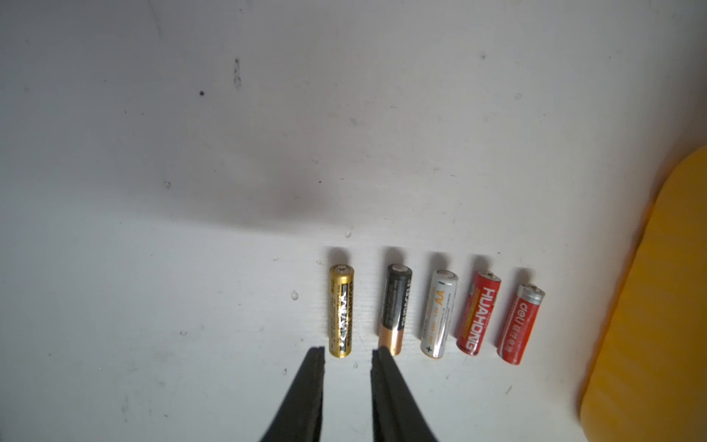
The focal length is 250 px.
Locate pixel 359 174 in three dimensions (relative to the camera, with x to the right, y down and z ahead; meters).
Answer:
(0.005, -0.021, 0.131)

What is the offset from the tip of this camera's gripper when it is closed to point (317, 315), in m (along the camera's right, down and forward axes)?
(-0.019, 0.004, 0.049)

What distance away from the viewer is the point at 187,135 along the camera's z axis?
116 mm

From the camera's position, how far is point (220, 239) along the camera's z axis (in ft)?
0.420

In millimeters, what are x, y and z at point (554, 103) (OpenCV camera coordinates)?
(113, -59, 136)

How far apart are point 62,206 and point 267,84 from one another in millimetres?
110

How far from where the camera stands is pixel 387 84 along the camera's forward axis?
123mm

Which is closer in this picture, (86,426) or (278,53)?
(278,53)

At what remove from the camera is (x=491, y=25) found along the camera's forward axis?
0.124 m

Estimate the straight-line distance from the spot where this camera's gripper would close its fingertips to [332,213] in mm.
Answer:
65

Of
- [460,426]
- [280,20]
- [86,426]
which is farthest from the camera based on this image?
[460,426]

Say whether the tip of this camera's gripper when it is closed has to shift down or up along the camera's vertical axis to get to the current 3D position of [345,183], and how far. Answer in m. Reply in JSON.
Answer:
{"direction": "up", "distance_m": 0.067}

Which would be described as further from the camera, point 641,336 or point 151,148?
point 641,336

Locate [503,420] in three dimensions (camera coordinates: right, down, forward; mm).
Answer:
(113, 141, 183)

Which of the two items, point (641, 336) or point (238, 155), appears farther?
point (641, 336)

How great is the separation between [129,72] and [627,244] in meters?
0.295

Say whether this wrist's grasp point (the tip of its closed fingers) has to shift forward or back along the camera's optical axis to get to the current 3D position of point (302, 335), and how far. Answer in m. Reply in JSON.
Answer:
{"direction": "forward", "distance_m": 0.051}

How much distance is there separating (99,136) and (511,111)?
0.203 metres

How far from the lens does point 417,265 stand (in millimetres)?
146

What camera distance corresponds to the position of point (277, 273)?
136 mm

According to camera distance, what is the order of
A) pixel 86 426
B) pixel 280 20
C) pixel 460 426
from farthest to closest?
pixel 460 426
pixel 86 426
pixel 280 20

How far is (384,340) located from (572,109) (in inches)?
6.36

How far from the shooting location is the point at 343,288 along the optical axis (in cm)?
12.9

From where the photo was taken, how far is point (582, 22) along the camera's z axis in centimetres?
12.9

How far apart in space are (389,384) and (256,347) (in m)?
0.100

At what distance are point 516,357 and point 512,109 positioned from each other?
0.459ft

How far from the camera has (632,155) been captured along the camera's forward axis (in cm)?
15.0
